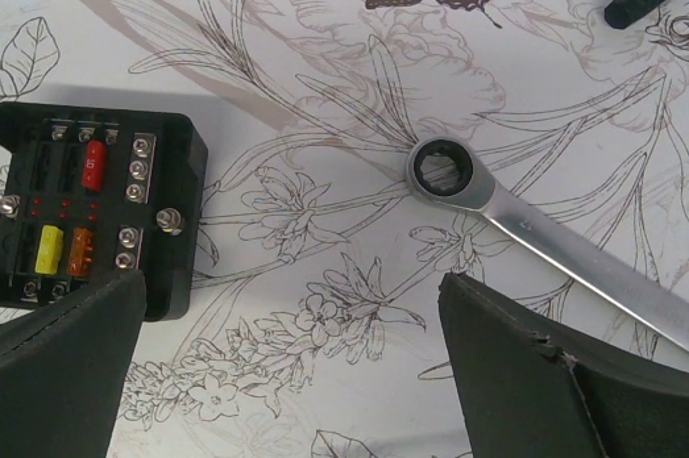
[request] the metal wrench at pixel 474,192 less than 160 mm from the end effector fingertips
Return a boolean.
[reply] true
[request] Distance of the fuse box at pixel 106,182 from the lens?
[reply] about 218 mm
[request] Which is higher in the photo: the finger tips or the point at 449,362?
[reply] the finger tips
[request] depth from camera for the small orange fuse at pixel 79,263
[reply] about 207 mm
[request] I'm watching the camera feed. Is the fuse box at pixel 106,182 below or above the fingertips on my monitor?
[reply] above
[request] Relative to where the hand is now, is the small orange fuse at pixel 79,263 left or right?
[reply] left
